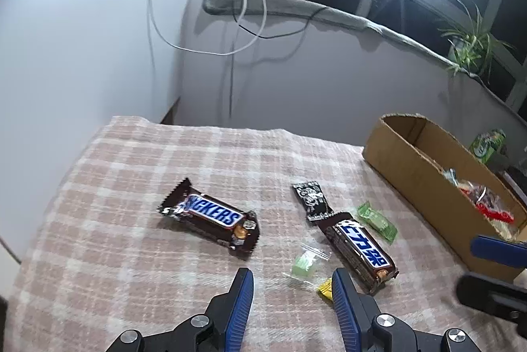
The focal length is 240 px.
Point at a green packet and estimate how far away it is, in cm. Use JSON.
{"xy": [376, 221], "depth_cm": 23.2}
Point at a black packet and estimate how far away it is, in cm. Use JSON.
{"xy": [313, 196], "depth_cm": 22.7}
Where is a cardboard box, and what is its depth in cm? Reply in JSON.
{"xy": [416, 169], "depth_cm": 24.4}
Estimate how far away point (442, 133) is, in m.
0.341
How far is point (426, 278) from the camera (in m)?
0.204
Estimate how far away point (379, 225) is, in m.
0.229
